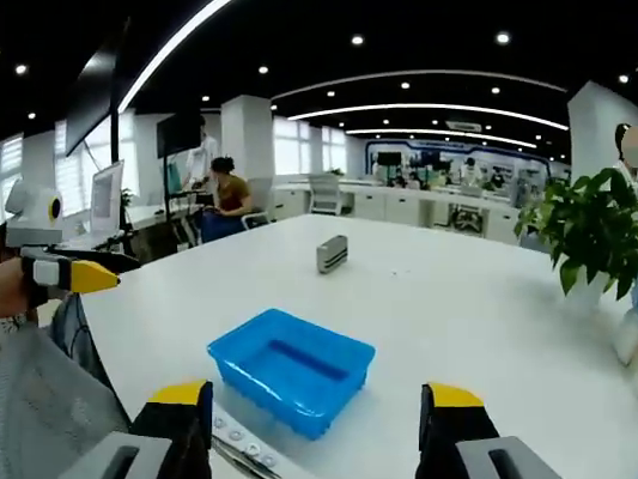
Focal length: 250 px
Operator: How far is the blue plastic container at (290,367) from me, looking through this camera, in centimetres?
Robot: 29.6 centimetres.
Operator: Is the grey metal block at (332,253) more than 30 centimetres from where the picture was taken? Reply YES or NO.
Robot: YES.
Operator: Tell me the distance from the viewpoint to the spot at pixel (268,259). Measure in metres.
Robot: 0.703 metres.
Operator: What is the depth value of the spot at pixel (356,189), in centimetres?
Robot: 299.7 centimetres.
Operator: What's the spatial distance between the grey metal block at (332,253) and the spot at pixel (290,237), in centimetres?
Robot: 34.3 centimetres.
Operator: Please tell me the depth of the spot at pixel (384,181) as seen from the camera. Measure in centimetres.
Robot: 554.0 centimetres.
